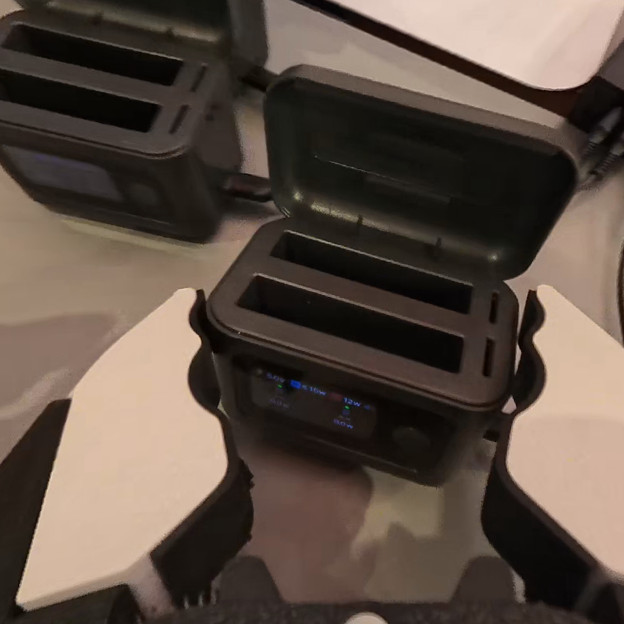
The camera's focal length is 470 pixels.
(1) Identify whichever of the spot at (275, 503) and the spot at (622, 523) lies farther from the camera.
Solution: the spot at (275, 503)
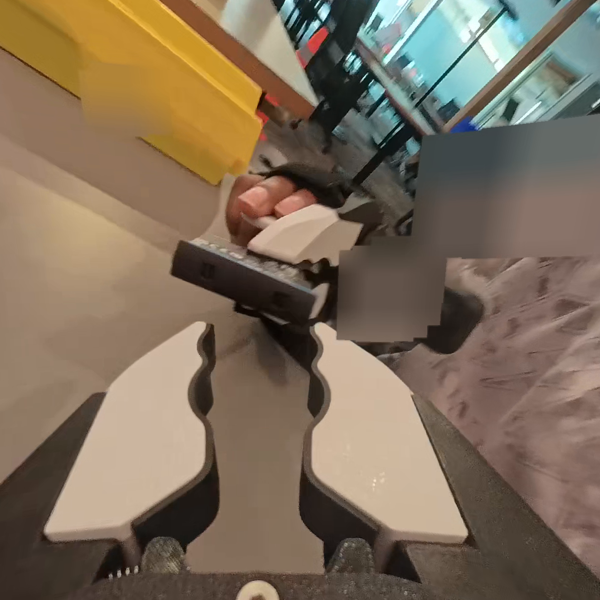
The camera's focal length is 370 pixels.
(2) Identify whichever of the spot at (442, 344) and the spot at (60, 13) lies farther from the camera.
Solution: the spot at (60, 13)
